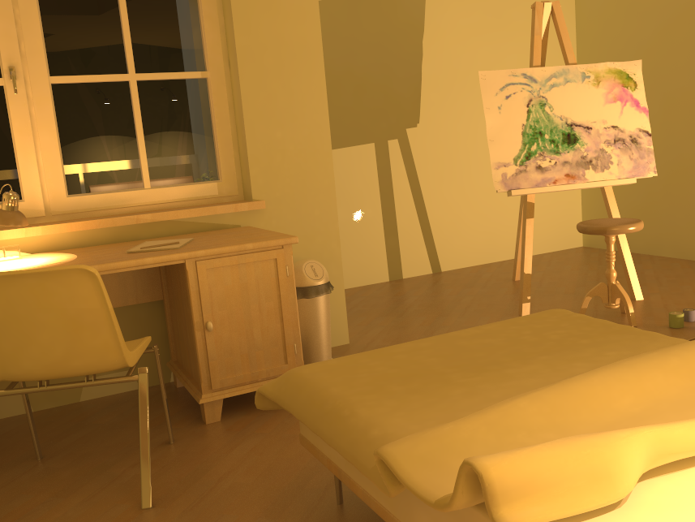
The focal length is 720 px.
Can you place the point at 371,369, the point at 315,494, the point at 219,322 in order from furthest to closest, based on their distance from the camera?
1. the point at 219,322
2. the point at 315,494
3. the point at 371,369

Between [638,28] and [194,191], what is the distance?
3866mm

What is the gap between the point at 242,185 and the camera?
3.77 metres

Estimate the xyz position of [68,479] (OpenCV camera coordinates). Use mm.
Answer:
(-985, 772, 2568)

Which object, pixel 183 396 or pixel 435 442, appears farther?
pixel 183 396

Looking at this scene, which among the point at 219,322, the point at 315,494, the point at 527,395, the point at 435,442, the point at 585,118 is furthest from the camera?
the point at 585,118

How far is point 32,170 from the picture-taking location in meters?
3.33

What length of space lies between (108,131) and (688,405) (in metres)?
2.83

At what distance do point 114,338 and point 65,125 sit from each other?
4.84 feet

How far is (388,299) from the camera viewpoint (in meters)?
4.98

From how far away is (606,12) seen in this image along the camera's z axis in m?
5.82

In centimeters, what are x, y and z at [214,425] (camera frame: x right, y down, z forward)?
(-54, 67, 294)

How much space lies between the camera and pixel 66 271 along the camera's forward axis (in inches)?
88.2

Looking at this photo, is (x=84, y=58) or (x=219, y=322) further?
(x=84, y=58)

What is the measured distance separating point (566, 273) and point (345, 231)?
168cm

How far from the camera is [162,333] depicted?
3536 millimetres

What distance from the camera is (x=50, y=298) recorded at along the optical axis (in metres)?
2.27

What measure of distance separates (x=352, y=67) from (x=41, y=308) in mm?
3562

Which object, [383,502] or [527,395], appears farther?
[383,502]

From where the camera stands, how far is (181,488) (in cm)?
241

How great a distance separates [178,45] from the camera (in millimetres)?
3572

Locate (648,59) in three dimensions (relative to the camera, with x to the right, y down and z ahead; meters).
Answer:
(2.33, -1.55, 5.50)

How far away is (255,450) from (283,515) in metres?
0.52
